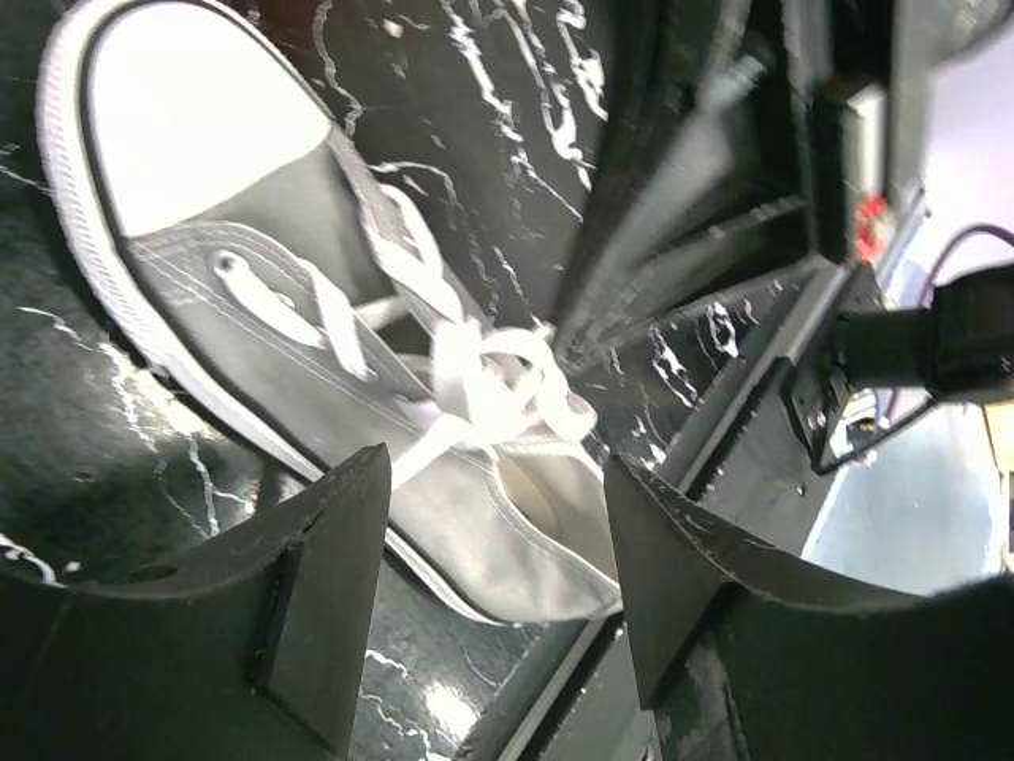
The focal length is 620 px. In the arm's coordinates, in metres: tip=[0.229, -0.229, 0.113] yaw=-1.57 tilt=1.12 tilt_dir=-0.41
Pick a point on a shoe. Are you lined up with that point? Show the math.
Shoe: at (238, 238)
Going straight down, the gripper lands at: (324, 458)
Error right in the picture ≈ -0.049 m
Error up in the picture ≈ 0.060 m
Picture right, in the arm's axes = (cos(yaw), sin(yaw)) = (cos(-1.57), sin(-1.57)) = (0.001, -1.000)
Picture up, in the arm's axes = (-sin(yaw), cos(yaw)) = (1.000, 0.001)
Move = error right × picture right + error up × picture up = -0.049 × (0.001, -1.000) + 0.060 × (1.000, 0.001) = (0.060, 0.049) m
Goal = tip + move = (0.229, -0.229) + (0.060, 0.049) = (0.289, -0.180) m
Distance to move = √(0.060² + 0.049²) = 0.077 m
Lined up (within 0.02 m)? 0.077 ≥ 0.02, so no
